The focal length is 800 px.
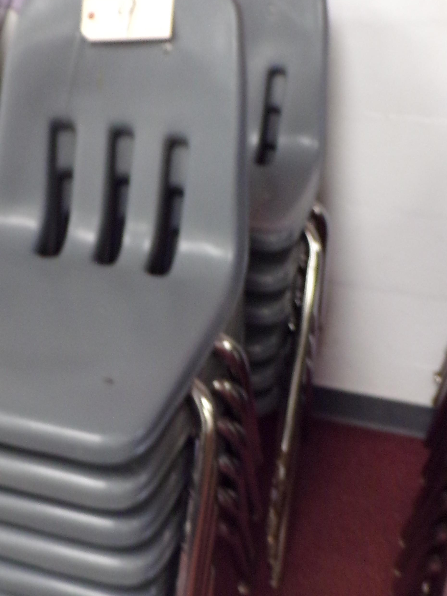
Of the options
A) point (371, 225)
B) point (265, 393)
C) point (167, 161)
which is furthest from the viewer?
point (371, 225)

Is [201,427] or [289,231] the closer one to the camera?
[201,427]

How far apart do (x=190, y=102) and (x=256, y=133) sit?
399mm

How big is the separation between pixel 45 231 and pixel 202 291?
0.28 m

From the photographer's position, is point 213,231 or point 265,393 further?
point 265,393

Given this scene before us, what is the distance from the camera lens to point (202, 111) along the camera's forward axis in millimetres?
1065

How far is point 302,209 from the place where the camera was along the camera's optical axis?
1.27 meters

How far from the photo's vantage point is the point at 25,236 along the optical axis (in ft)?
3.81

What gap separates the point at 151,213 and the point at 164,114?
0.13m

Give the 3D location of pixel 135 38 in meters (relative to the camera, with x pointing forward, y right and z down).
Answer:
(1.08, -0.12, -0.35)

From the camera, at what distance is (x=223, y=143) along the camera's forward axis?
105cm

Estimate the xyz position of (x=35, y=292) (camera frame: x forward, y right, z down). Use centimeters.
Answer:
(104, -25, -1)

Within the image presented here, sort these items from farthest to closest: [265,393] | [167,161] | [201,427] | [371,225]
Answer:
[371,225] → [265,393] → [167,161] → [201,427]

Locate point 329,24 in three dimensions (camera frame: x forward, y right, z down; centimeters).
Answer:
(150, 19, -50)

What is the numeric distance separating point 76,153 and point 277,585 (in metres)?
0.85

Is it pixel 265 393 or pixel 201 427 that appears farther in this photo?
pixel 265 393

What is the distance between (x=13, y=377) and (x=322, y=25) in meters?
0.88

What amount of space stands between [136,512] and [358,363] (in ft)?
3.52

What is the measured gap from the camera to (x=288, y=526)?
158cm

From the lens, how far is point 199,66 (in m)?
1.06

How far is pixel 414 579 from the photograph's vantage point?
1.21m

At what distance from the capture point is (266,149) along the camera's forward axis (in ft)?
4.82

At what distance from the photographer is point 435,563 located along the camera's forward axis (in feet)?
3.76
